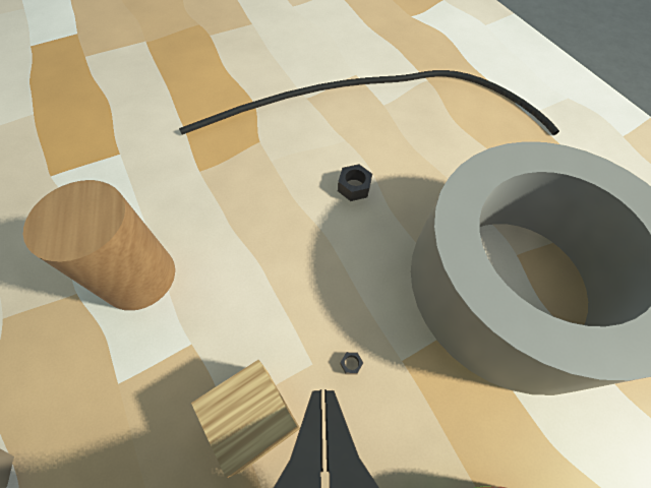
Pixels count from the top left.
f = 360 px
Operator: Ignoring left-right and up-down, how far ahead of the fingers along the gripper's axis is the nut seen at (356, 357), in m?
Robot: Still 0.029 m.
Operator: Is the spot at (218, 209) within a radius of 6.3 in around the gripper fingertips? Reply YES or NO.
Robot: YES.
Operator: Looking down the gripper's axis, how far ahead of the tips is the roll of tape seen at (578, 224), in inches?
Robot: Close to 2.5 in.
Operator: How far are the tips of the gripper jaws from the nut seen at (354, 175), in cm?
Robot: About 13.4 cm from the nut seen at (354, 175).
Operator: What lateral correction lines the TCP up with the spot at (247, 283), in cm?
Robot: For the spot at (247, 283): 4.0 cm left.
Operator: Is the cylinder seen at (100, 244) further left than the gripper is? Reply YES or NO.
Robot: YES.
